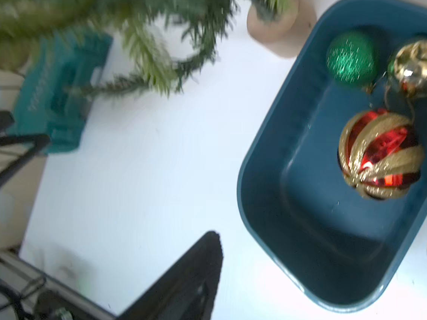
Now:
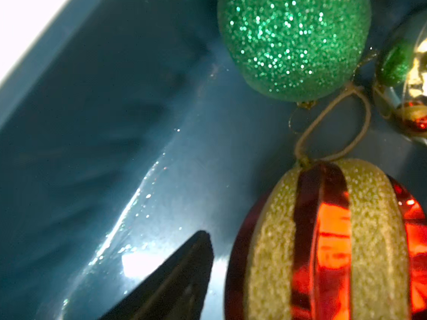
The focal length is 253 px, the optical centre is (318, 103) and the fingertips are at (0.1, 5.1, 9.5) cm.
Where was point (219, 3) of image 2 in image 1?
[326, 59]
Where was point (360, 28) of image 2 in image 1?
[370, 55]
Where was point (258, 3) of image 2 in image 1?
[335, 55]
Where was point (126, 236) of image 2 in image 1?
[304, 146]
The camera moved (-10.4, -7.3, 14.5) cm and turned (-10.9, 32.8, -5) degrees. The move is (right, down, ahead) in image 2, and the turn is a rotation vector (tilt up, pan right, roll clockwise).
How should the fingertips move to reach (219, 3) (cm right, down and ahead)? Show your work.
In image 1: (326, 59)
Lens distortion: small
With the camera's turn undone = (326, 59) rotated by (10.9, -32.8, 5) degrees = (169, -13)
Disparity in x = 169 − 219 = -50 px
Pixels from centre = 169 − 318 = -149 px
Depth = (focal length × move right − pixels from centre × move ahead) / disparity = (253 × (-10.4) − (-149) × 14.5) / (-50) = (-2631.2 − (-2160.5)) / (-50) = -470.7 / (-50) = 9.4 cm
Right of the camera ≈ -3.7 cm
Down from the camera ≈ -3.4 cm
From the fingertips = (right, down, depth) − fingertips = (-3.7, -3.4, 9.4) − (0.1, 5.1, 9.5) = (-3.8, -8.5, -0.1) cm
Between the fingers? no
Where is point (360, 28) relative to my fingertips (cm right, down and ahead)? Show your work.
In image 1: (370, 55)
Lens distortion: small
With the camera's turn undone = (370, 55) rotated by (10.9, -32.8, 5) degrees = (225, -4)
Disparity in x = 225 − 360 = -135 px
Pixels from centre = 225 − 318 = -93 px
Depth = (focal length × move right − pixels from centre × move ahead) / disparity = (253 × (-10.4) − (-93) × 14.5) / (-135) = (-2631.2 − (-1348.5)) / (-135) = -1282.7 / (-135) = 9.5 cm
Right of the camera ≈ 1.6 cm
Down from the camera ≈ -2.6 cm
From the fingertips = (right, down, depth) − fingertips = (1.6, -2.6, 9.5) − (0.1, 5.1, 9.5) = (1.5, -7.7, 0.0) cm
Between the fingers? no
